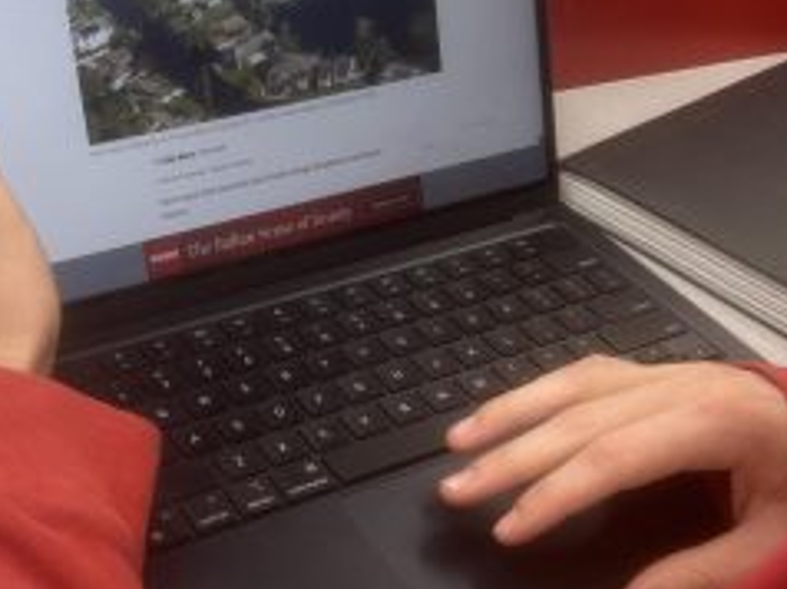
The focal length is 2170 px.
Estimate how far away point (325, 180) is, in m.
0.944
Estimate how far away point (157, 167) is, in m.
0.906
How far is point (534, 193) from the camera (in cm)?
100.5
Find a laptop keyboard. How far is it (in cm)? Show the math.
Pixel: (365, 372)
Edge pixels: (87, 392), (649, 292)
Apparent size = sqrt((649 - 87)^2 + (392 - 292)^2) = 571 px
True size: about 23.4 cm
Depth = focal length * true size / apparent size = 2170 * 23.4 / 571 = 88.9 cm
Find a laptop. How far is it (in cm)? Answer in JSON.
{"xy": [295, 203], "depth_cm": 93.9}
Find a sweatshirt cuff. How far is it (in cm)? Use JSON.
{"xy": [24, 441], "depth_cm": 72.6}
